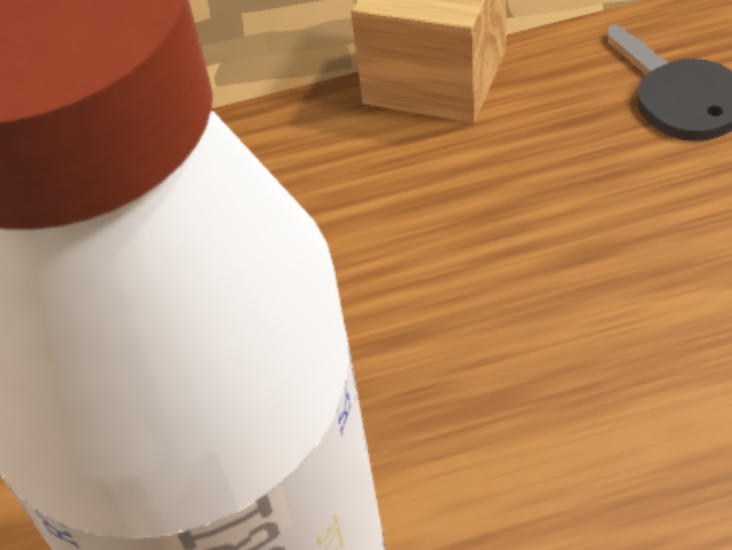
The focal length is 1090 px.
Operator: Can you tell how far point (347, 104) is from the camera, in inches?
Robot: 11.7 in
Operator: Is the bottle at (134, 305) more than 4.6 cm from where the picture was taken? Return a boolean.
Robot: true
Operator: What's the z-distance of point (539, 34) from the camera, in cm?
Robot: 30.8 cm
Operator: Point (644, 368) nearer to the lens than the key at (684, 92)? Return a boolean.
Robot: true
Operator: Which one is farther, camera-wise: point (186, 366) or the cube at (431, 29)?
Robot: the cube at (431, 29)
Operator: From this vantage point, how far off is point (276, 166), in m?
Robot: 0.284 m
